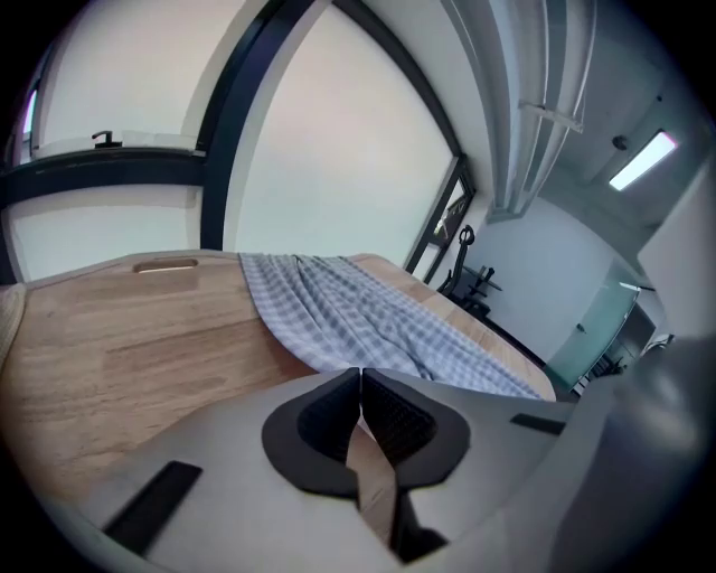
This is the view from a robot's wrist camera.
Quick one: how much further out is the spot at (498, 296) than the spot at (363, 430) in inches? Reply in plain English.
The difference in camera distance, the spot at (498, 296) minus the spot at (363, 430), is 93.8 inches.

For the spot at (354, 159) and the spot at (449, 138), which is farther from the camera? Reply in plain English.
Depth comparison of the spot at (354, 159) and the spot at (449, 138): the farther is the spot at (449, 138).

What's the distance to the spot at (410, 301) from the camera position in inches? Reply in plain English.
The range from the camera to the spot at (410, 301) is 16.2 inches.

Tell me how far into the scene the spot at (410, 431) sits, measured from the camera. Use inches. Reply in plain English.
The spot at (410, 431) has a depth from the camera of 2.4 inches.

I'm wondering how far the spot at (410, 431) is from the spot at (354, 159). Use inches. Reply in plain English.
The spot at (354, 159) and the spot at (410, 431) are 38.3 inches apart.

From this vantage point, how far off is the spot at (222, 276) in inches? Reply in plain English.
The range from the camera to the spot at (222, 276) is 9.1 inches.

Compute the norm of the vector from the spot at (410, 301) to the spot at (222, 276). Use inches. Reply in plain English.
Between the spot at (410, 301) and the spot at (222, 276), the distance is 15.7 inches.

